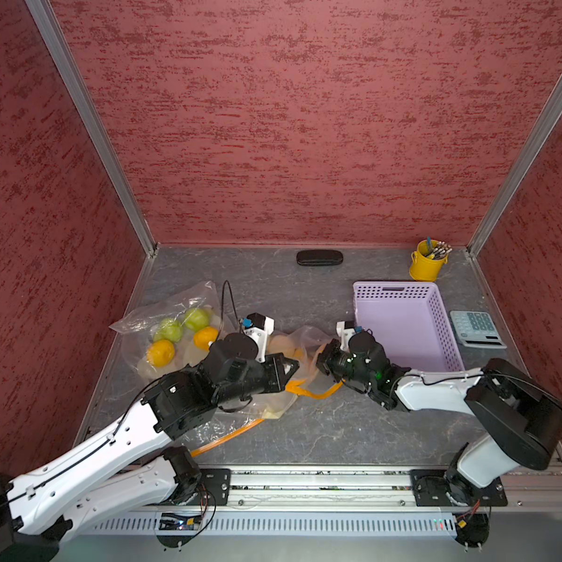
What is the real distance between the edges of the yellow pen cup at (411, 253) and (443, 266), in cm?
10.7
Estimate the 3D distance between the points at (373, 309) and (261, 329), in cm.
52.7
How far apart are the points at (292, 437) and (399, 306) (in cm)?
51.3
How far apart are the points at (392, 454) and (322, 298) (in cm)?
47.6
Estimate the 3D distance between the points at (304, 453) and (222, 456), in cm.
19.4
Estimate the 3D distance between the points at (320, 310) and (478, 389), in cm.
60.8
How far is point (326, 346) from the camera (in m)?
0.784
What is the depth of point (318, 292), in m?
1.105
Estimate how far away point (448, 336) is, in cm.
92.9
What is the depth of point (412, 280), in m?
1.150
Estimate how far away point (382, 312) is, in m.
1.060
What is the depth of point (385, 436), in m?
0.830
